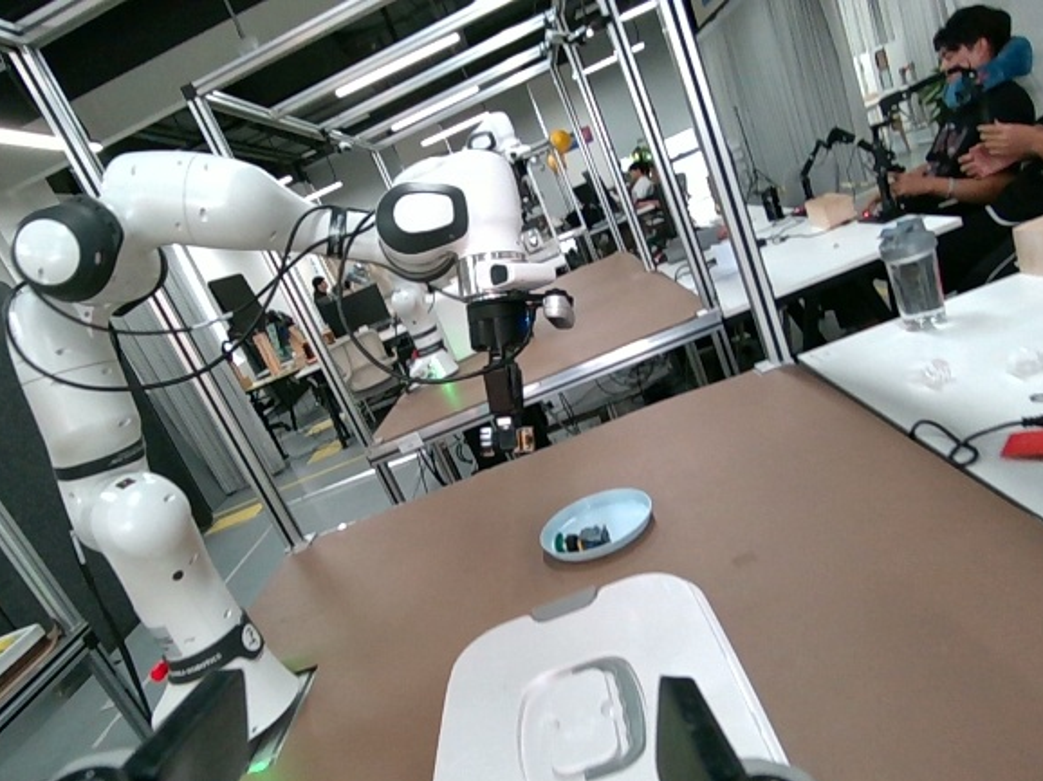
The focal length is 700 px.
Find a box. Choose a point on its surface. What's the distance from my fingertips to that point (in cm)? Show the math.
Where the fingertips would meet: pixel (458, 690), depth ≈ 16.4 cm
Box: pixel (834, 208), depth ≈ 253.7 cm
Ahead = object depth − fingertip depth = 253.7 − 16.4 = 237.3 cm
Right of the fingertips ≈ 121.9 cm
Down from the fingertips ≈ -89.3 cm
Distance = √(ahead² + right² + down²) = √(237.3² + 121.9² + (-89.3)²) = 281.3 cm
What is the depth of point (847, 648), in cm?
67.4
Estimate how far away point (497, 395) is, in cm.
78.3
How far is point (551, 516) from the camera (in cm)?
121.1
